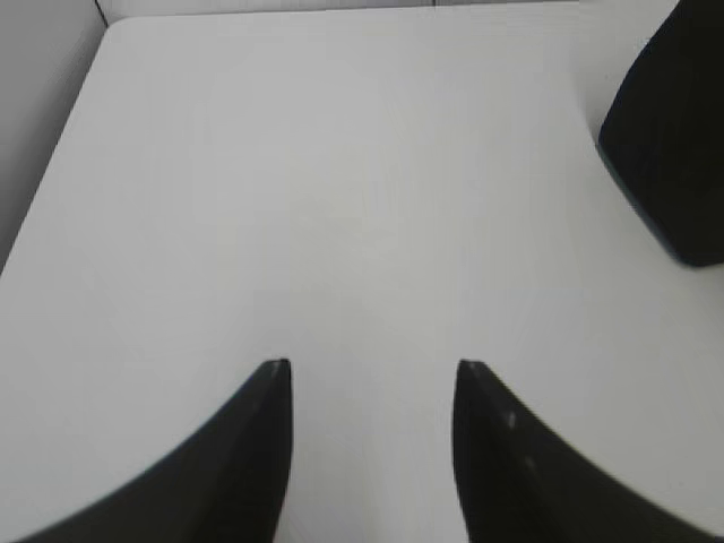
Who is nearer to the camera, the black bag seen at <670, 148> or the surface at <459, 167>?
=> black bag seen at <670, 148>
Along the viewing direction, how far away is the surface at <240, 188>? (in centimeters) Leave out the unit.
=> 43.1
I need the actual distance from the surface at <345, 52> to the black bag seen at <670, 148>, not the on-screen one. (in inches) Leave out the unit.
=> 12.2
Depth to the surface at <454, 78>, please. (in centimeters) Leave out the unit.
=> 51.7
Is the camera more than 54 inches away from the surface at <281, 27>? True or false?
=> False.
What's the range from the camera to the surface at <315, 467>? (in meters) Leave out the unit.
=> 0.300
